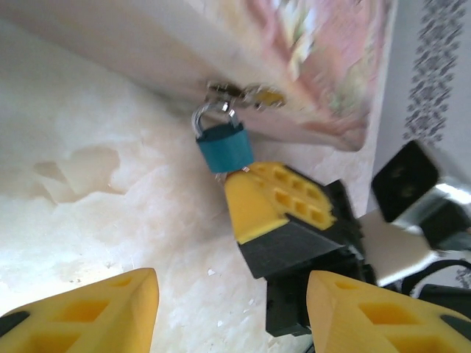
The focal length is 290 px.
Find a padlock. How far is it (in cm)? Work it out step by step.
Pixel: (224, 146)
Endpoints: (199, 148), (243, 126)
Size in pixels = sqrt((243 - 199)^2 + (148 - 126)^2) = 49 px
True size: about 2.4 cm
Distance = focal length * true size / size in pixels = 290 * 2.4 / 49 = 14.2 cm
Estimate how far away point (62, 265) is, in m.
0.138
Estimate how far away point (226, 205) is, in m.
0.230
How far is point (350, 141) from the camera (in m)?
0.180
